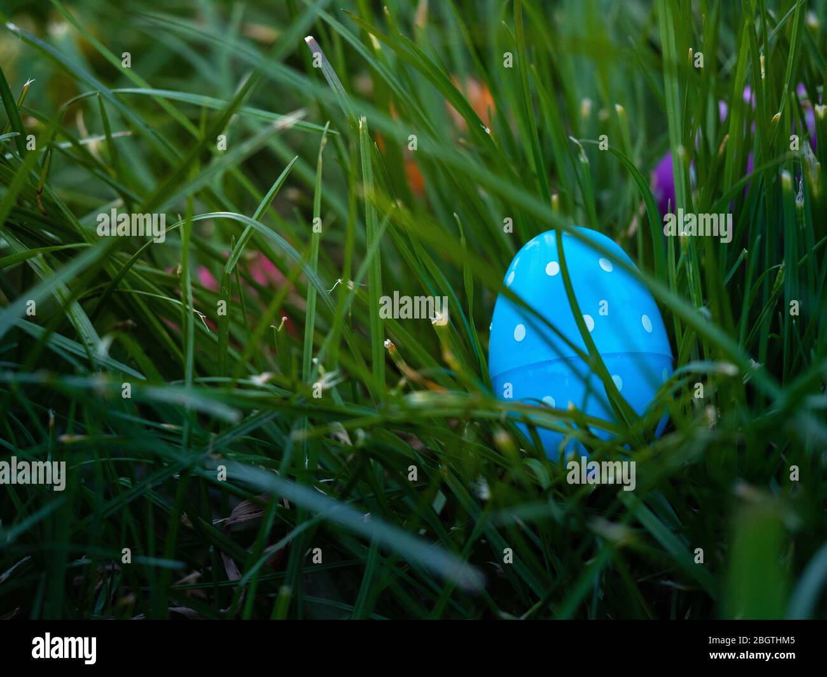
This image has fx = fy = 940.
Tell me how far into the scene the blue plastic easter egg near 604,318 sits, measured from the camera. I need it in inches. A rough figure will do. 9 in.
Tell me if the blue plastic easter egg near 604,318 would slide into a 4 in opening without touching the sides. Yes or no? Yes.
